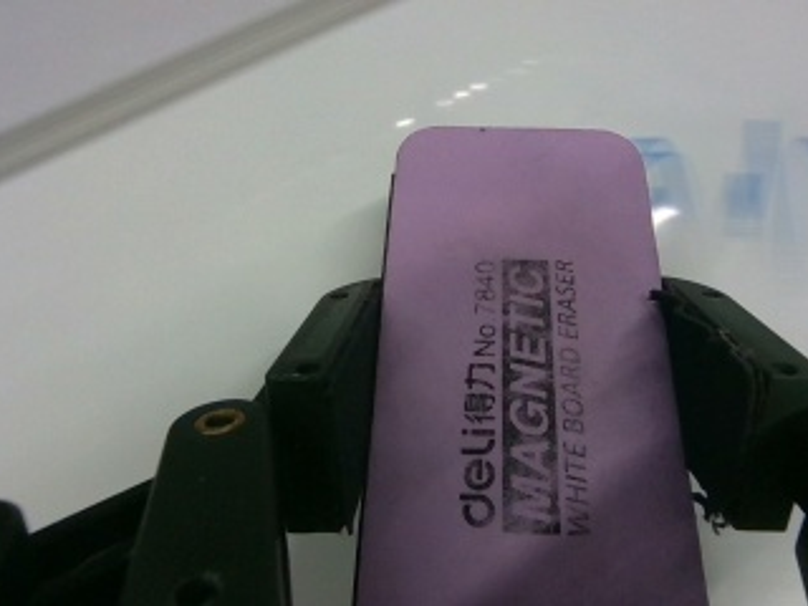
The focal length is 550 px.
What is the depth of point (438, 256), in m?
0.091
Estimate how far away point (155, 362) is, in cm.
12.7
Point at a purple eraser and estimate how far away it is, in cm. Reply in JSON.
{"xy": [528, 508], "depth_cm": 7.5}
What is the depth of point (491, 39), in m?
0.166
